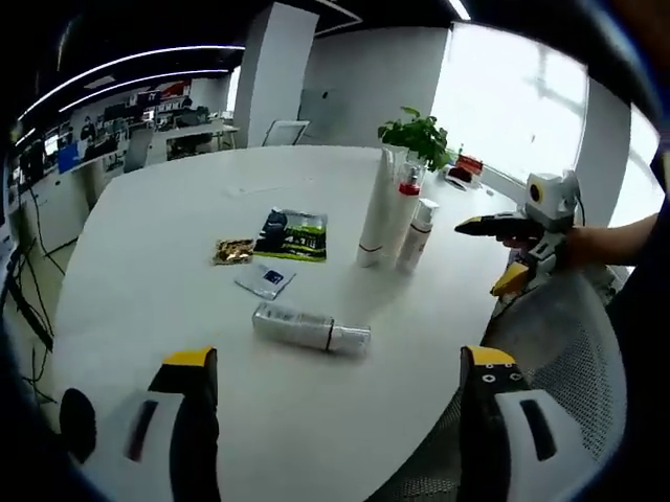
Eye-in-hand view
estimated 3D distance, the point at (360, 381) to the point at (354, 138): 3.27 m
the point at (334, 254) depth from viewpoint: 0.37 m
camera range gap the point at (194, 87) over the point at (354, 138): 1.08 m
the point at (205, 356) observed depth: 0.08 m
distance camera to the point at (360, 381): 0.20 m
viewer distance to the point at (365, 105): 2.61 m
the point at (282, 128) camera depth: 1.14 m
